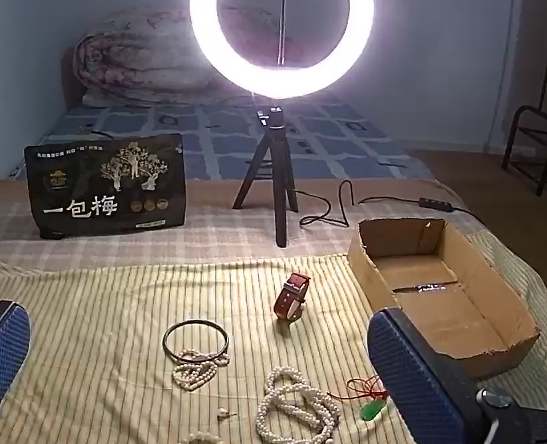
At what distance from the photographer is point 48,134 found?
101.6cm

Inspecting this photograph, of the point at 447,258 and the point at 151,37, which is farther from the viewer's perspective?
the point at 151,37

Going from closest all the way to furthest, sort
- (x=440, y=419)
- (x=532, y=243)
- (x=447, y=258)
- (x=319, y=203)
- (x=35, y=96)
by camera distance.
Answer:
1. (x=440, y=419)
2. (x=447, y=258)
3. (x=319, y=203)
4. (x=35, y=96)
5. (x=532, y=243)

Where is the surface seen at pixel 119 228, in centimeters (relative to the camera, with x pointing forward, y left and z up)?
(59.1, 23.2, -1.1)

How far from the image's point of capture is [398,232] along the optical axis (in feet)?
1.948

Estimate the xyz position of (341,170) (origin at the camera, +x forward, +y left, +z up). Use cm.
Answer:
(93.6, -15.8, 11.6)

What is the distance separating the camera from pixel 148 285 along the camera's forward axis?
1.621ft

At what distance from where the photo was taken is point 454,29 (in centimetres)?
182.1

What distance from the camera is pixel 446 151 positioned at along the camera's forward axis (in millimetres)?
2167

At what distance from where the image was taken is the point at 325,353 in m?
0.439

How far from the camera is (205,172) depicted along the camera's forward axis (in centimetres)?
85.5

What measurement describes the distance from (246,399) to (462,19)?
83.92 inches

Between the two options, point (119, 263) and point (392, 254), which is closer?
point (119, 263)

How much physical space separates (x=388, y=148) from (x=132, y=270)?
836mm

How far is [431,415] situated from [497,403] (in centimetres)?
1.6

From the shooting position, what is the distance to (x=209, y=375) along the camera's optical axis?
1.302 feet

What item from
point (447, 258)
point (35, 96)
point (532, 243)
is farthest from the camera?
point (532, 243)

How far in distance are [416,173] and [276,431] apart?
0.775m

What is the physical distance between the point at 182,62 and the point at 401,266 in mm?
978

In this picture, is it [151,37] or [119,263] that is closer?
[119,263]

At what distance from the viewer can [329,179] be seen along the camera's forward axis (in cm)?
84.3

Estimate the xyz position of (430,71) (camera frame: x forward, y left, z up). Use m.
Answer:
(1.916, -0.843, 0.746)
